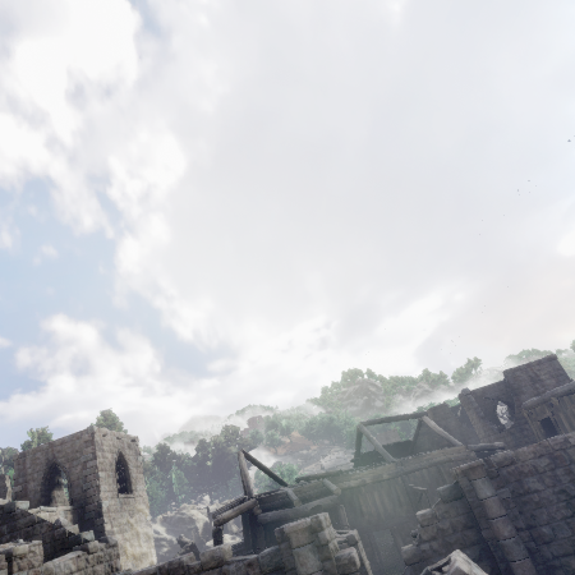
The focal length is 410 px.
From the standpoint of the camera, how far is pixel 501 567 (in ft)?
42.8

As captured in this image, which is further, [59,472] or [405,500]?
[59,472]

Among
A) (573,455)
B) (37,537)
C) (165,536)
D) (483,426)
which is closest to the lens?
(573,455)

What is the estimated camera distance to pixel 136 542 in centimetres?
2443

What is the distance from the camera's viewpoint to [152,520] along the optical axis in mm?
41848

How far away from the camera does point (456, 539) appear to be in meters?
13.8

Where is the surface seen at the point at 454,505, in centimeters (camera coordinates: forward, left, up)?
(1423, -573, -771)

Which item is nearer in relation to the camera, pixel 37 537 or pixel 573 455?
pixel 573 455

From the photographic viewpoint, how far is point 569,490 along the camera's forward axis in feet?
45.2

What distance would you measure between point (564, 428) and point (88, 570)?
896 inches

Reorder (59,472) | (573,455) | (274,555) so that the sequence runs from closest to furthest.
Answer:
(274,555) → (573,455) → (59,472)

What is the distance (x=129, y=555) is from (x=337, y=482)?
13707 millimetres

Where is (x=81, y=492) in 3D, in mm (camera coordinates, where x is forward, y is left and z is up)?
(23083, 12761, -12782)

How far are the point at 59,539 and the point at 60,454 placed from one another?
8.99 meters

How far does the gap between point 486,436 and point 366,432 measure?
40.6 feet

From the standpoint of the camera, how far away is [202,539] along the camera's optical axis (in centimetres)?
4094

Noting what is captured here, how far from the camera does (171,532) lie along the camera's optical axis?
40.5m

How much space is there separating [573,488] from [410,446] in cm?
2029

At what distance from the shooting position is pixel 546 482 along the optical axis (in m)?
14.0

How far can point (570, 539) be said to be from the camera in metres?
13.2

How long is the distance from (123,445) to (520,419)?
96.1ft

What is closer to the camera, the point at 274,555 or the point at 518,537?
the point at 274,555

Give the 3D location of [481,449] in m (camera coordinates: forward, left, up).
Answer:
(26.07, -11.96, -10.37)
